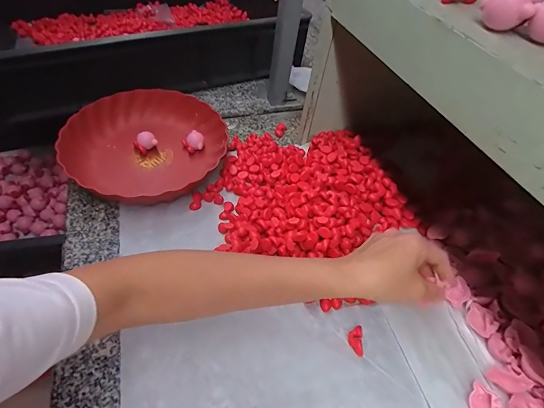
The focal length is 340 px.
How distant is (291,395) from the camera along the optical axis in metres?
0.348

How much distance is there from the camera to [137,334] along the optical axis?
0.367m

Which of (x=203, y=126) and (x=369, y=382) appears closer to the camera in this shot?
(x=369, y=382)

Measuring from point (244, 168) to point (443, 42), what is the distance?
31.5 cm

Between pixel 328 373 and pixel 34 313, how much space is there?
28.2cm

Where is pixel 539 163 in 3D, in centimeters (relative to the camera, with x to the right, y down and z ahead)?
(17.7, -2.7, 23.4)

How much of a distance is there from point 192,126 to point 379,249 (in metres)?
0.413

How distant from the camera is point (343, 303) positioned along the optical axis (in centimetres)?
42.0

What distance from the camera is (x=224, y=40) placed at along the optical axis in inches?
24.47

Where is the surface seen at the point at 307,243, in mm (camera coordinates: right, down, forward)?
(44, 50, 432)

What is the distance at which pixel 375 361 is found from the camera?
38.0cm

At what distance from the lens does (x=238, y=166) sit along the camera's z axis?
20.82 inches

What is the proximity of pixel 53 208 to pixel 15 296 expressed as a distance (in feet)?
1.906

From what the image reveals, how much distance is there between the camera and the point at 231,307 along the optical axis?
0.324m

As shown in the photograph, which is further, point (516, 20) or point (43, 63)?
point (43, 63)

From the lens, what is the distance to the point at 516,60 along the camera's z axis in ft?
0.790

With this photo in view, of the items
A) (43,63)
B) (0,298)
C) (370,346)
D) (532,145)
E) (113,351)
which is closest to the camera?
(0,298)

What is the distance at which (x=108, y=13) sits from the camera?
2.574 ft

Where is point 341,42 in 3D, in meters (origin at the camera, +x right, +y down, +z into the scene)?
(0.091, -0.215, 0.445)

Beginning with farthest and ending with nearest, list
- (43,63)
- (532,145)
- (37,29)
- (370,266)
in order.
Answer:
(37,29) > (43,63) > (370,266) > (532,145)

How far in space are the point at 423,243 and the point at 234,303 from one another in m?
0.190

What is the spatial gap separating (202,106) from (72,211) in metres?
0.270
